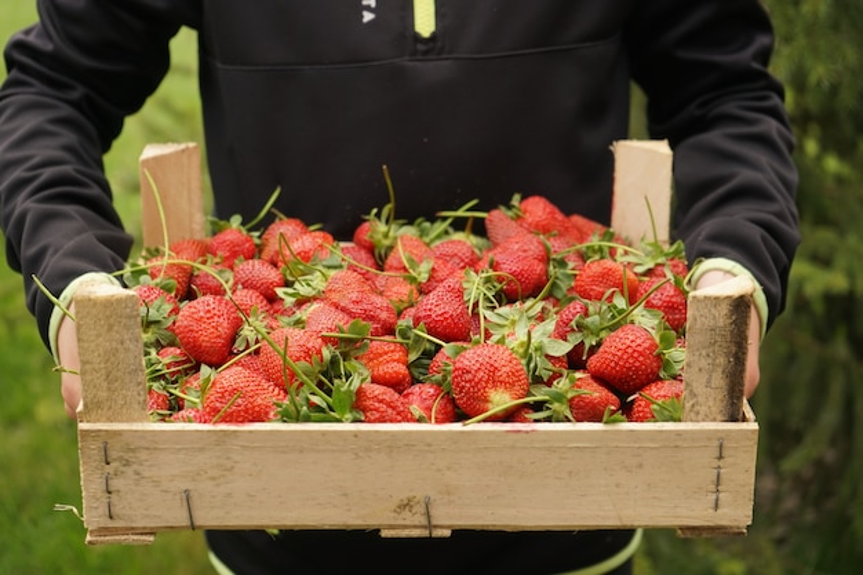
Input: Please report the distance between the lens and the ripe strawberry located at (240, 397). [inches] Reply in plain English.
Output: Seen from the camera, the ripe strawberry located at (240, 397) lies at a depth of 43.2 inches.
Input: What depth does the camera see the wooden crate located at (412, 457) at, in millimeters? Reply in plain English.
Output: From where the picture was taken, the wooden crate located at (412, 457) is about 1067 millimeters away.
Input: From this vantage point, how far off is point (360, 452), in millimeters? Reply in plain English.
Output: Point (360, 452) is at a depth of 1067 millimeters.
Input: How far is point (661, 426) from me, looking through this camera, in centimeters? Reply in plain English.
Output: From the viewpoint of this photo, point (661, 426) is 107.1 centimeters away.
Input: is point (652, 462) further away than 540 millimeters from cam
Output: Yes
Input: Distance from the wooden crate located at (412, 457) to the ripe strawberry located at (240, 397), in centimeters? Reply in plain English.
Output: Between the ripe strawberry located at (240, 397) and the wooden crate located at (412, 457), the distance is 11.1 centimeters.
